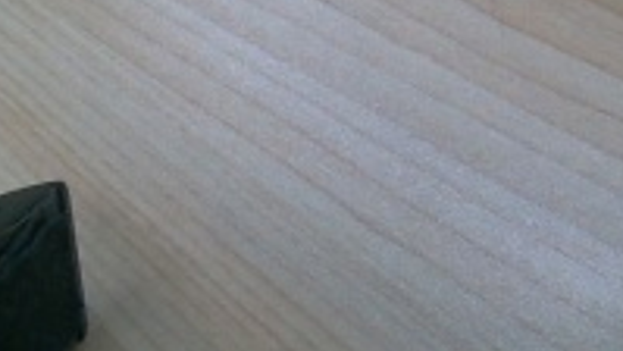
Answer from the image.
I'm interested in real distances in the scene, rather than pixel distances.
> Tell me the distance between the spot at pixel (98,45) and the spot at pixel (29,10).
0.6 inches
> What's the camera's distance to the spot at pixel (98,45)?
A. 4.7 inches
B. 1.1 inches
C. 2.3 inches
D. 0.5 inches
A. 4.7 inches
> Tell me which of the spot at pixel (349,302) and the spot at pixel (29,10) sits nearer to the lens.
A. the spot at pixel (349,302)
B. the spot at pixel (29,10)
A. the spot at pixel (349,302)
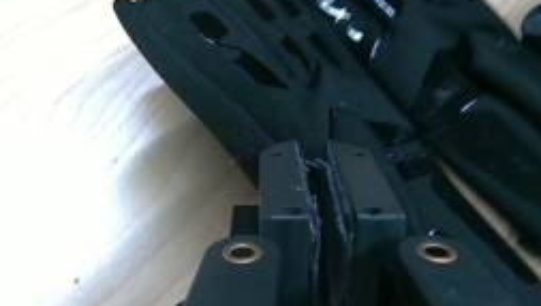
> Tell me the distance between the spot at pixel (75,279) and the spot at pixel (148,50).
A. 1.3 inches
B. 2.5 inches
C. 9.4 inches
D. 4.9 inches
B. 2.5 inches
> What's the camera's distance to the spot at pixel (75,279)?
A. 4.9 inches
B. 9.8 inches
A. 4.9 inches
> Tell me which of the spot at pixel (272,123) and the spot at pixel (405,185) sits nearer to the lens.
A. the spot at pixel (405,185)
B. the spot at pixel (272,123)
B. the spot at pixel (272,123)
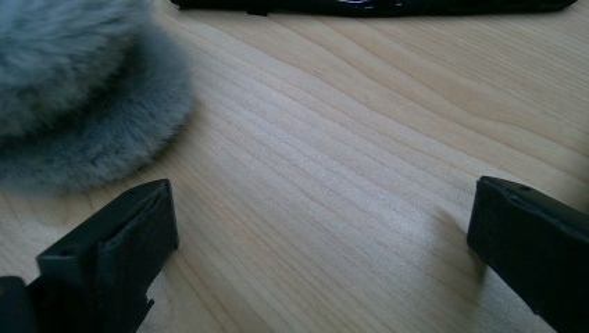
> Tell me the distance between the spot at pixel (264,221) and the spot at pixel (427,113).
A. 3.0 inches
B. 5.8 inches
A. 3.0 inches
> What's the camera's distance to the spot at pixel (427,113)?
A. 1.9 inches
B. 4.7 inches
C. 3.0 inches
B. 4.7 inches
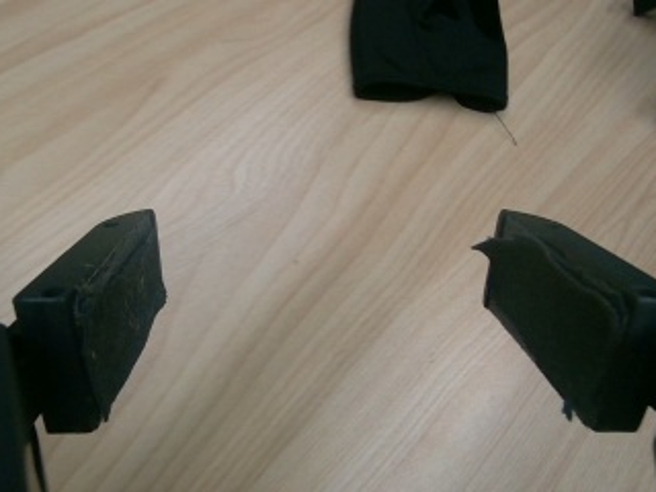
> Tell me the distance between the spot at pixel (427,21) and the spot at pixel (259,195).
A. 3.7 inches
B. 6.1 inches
B. 6.1 inches
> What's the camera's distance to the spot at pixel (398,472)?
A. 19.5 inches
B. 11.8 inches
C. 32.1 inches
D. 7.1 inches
D. 7.1 inches
